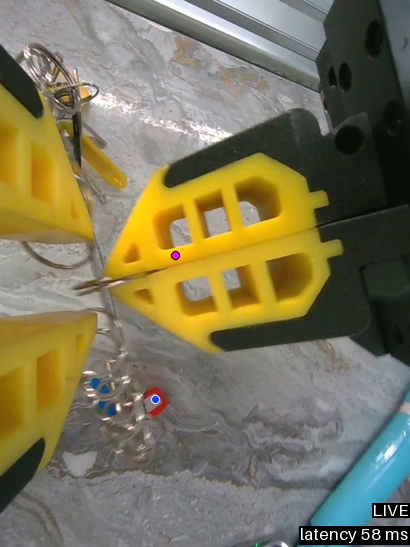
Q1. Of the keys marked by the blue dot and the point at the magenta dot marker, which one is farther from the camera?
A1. the keys marked by the blue dot

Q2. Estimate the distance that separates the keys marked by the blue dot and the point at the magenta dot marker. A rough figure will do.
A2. 18 centimetres

